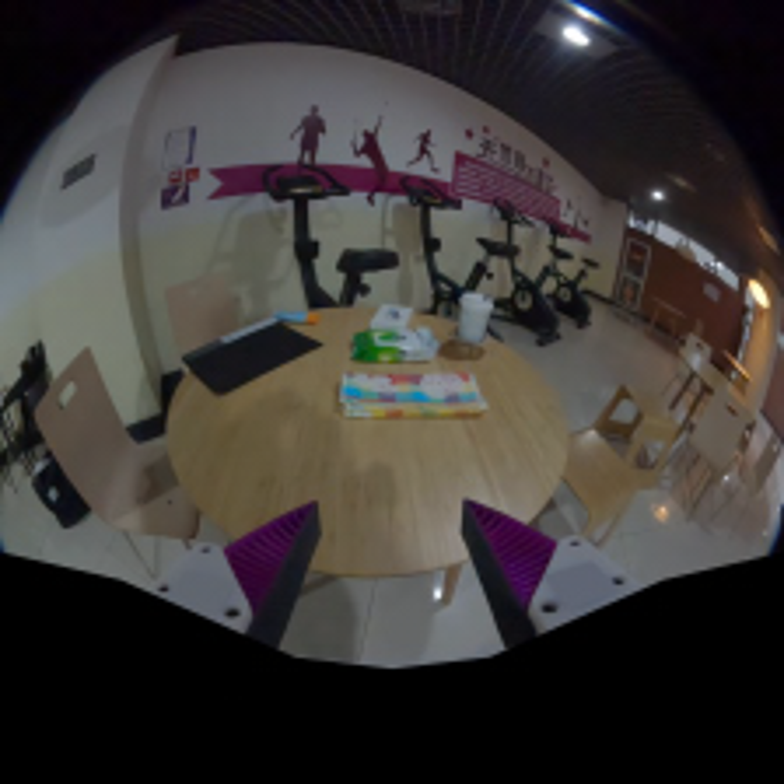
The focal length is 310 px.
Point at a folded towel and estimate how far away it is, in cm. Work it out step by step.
Position in the image: (411, 393)
Endpoints: (341, 398), (480, 393)
Apparent size = √((480 − 341)² + (398 − 393)²) = 139 px
Real size ≈ 28.5 cm
Distance = focal length × real size ÷ apparent size = 310 × 28.5 ÷ 139 = 63.6 cm
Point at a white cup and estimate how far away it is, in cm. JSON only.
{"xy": [474, 320], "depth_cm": 76.4}
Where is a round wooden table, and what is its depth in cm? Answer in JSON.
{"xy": [351, 456], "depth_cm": 47.5}
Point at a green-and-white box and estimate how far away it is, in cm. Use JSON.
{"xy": [390, 341], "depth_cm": 74.5}
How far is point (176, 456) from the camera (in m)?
0.414
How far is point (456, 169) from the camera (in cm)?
242.4
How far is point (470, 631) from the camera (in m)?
0.819
